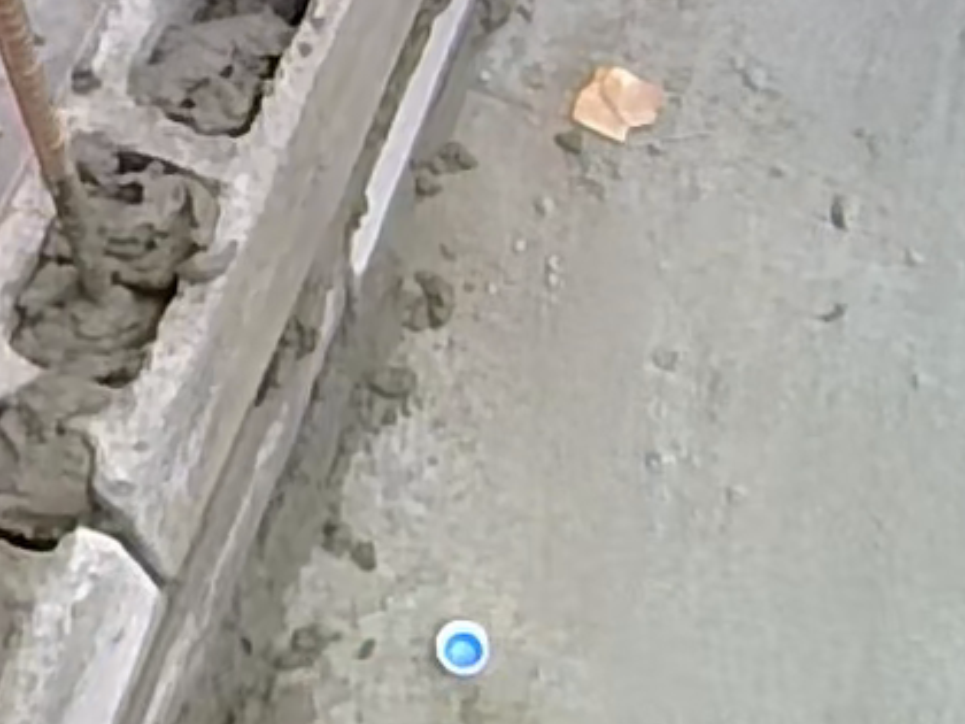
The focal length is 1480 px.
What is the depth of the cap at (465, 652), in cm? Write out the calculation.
Opposite edges: (461, 619), (461, 677)
Actual span ≈ 3.7 cm
Apparent span = 677 - 619 = 58 px
Depth = focal length · actual span / apparent span = 1480 · 3.7 / 58 = 94.4 cm
